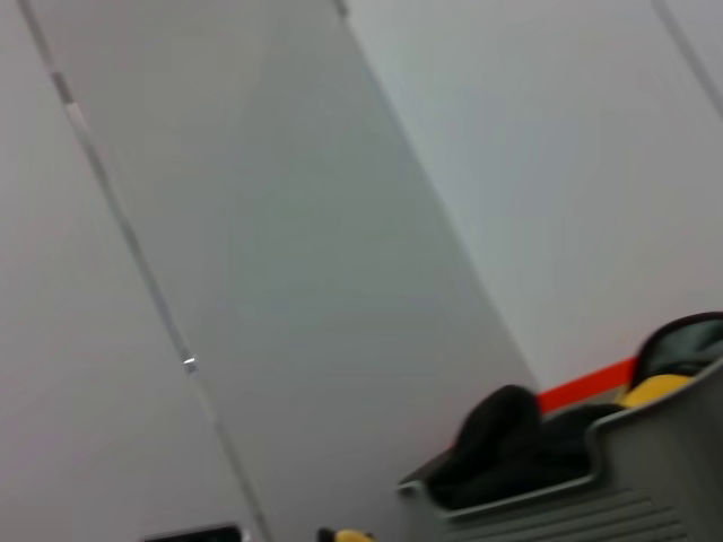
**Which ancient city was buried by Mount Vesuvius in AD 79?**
Pompeii was buried when Mount Vesuvius erupted in AD 79.

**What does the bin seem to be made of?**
Grey plastic

**What distance is the red strip at column 581, row 388 from the camera at? Give it in mm. Just the number.**
793

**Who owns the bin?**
I can't tell from the photo who owns it.

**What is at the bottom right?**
It is a grey plastic bin with dark and yellow items in it.

**Verify: the spot at column 277, row 103 has smaller depth from the camera than the spot at column 299, row 438. Yes or no?**
No.

**what depth is the spot at column 134, row 167 at
Give it in mm. Just the number.**
856

**the depth at the spot at column 329, row 305? Give it in mm. Just the number.**
878

